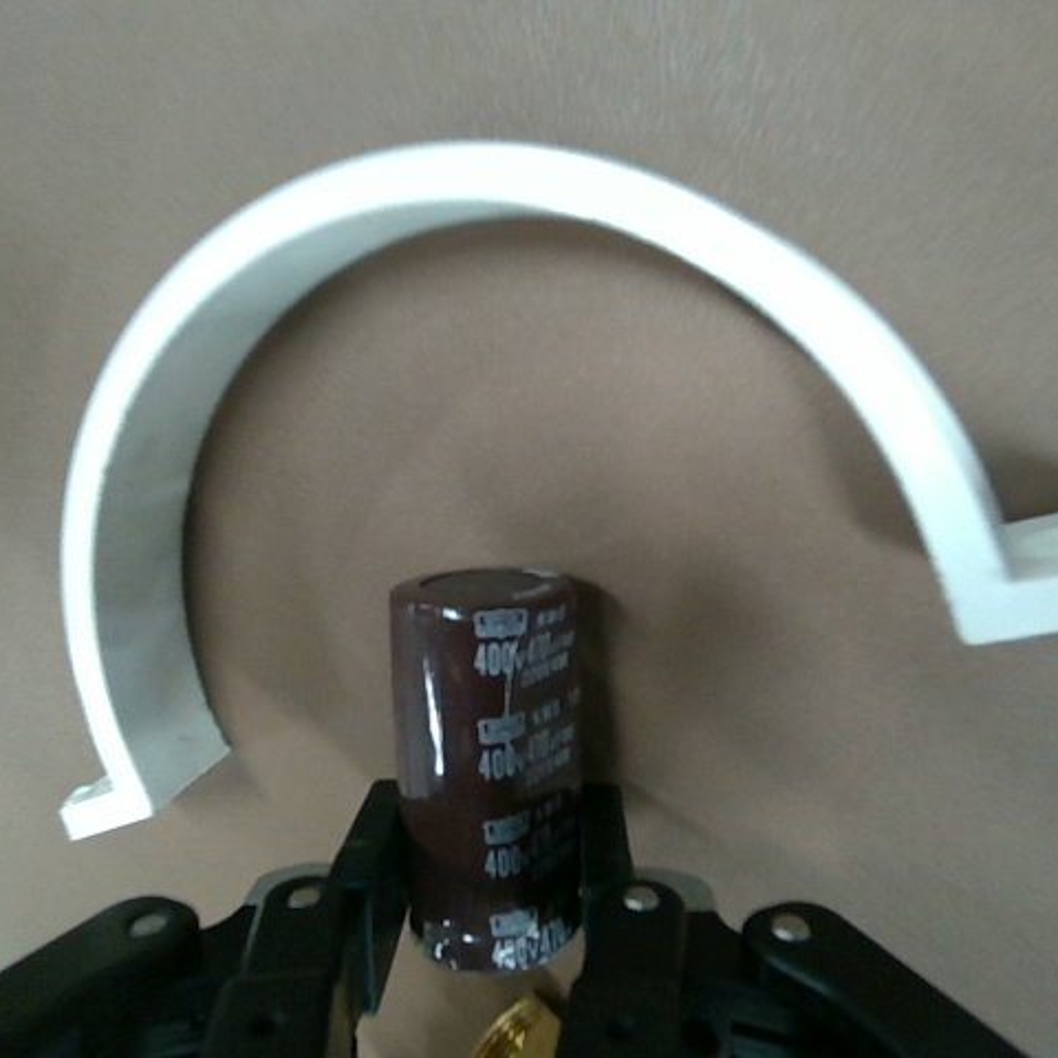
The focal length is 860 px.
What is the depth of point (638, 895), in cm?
11.8
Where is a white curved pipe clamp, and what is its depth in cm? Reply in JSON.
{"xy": [474, 199], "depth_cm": 11.8}
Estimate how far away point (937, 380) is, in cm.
12.3
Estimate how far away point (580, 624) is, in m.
0.152
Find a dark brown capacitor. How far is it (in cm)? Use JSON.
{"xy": [490, 761], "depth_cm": 13.0}
